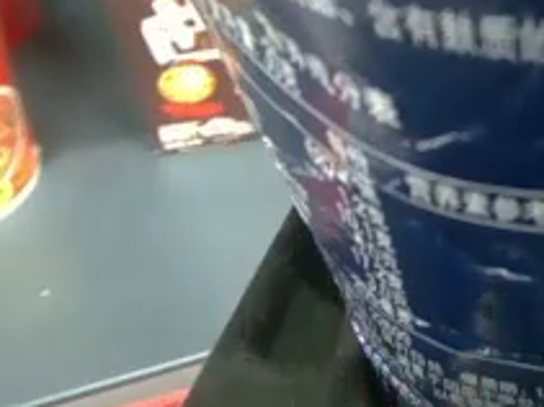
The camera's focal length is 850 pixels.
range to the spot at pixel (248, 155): 385 millimeters
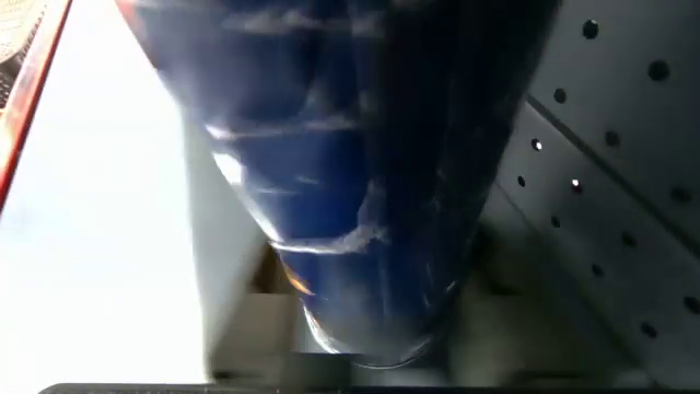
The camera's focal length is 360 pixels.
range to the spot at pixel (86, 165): 260 millimeters
